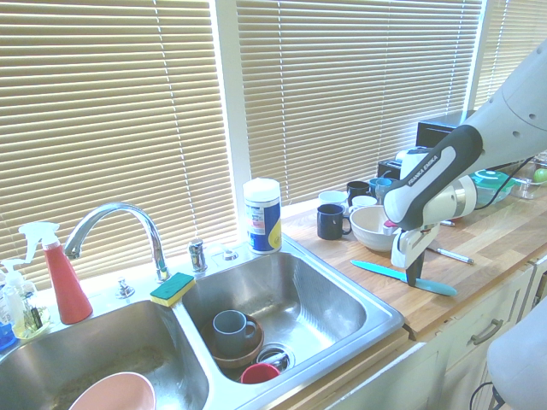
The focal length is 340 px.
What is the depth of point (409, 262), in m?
0.771
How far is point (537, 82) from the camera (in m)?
0.413
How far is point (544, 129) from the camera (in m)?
0.438
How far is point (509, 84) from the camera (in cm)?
45.2
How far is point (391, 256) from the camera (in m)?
0.769
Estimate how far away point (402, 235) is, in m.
0.750
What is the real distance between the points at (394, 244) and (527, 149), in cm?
34.1
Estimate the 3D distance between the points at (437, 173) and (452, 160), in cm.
3.6
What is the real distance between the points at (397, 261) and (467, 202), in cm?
20.0
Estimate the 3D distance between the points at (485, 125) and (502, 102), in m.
0.035
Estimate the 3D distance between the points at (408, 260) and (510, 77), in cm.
42.6
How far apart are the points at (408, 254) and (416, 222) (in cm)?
15.2
